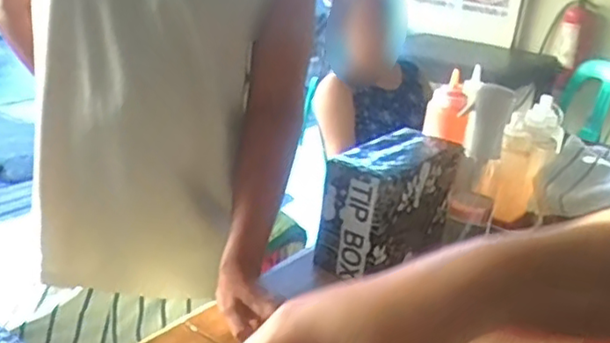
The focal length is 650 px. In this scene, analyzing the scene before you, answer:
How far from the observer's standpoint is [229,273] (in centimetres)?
83.9

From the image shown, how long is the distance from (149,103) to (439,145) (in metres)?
0.474

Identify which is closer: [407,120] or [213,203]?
[213,203]

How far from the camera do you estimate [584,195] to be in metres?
0.996

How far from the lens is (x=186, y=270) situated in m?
1.007

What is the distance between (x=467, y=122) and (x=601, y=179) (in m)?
0.239

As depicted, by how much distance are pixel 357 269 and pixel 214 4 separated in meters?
0.444

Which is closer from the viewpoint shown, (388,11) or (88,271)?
(88,271)

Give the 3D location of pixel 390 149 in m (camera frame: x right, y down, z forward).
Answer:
(0.138, -0.035, 1.038)

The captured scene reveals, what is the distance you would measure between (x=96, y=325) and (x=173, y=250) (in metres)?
0.207

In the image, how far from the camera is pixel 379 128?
89.46 inches

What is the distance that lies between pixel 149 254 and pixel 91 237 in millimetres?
89

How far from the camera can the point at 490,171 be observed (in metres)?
1.066

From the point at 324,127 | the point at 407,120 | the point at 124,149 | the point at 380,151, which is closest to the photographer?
the point at 124,149

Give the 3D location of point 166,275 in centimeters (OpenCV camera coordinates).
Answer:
(-21.4, 16.1, 99.9)

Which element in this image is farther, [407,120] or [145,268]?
[407,120]

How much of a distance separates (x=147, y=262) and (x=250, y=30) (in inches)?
15.04

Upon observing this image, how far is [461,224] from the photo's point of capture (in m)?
1.131

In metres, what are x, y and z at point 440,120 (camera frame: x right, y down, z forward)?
(0.252, -0.094, 1.200)

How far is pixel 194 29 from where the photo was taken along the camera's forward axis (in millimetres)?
902

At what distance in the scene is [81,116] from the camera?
893 millimetres

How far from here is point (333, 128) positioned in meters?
2.255

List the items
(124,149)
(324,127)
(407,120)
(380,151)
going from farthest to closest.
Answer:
(407,120)
(324,127)
(380,151)
(124,149)
